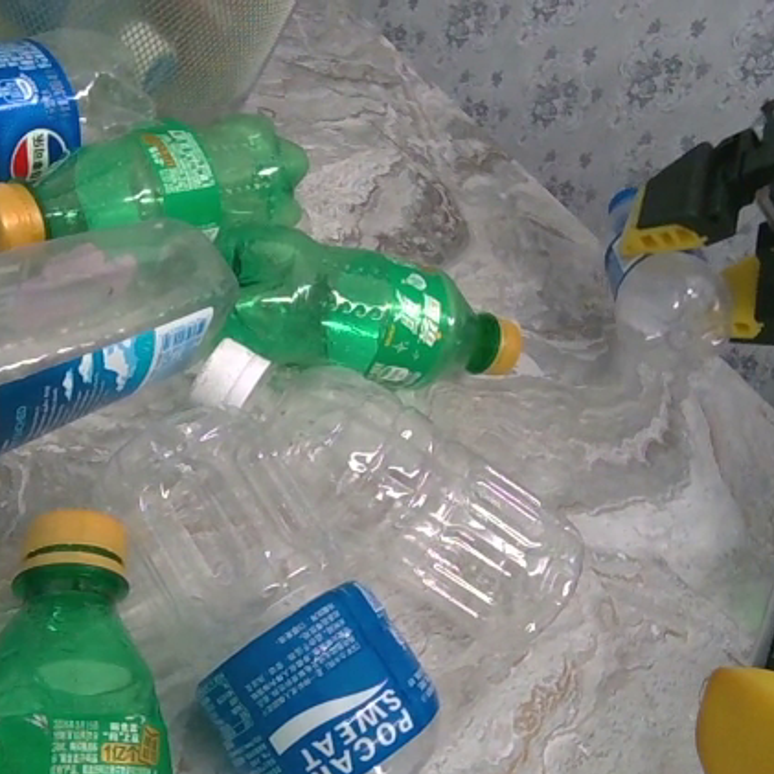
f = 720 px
Input: If the blue-labelled Pocari Sweat bottle at column 324, row 727 were knocked directly away from the green bottle at column 78, row 754, would it slide toward the right or left edge of the picture?
Output: right
Input: Suppose the blue-labelled Pocari Sweat bottle at column 324, row 727 gets packed so it sits right over the green bottle at column 78, row 754. In the photo, does the blue-labelled Pocari Sweat bottle at column 324, row 727 move left or right?
Output: left
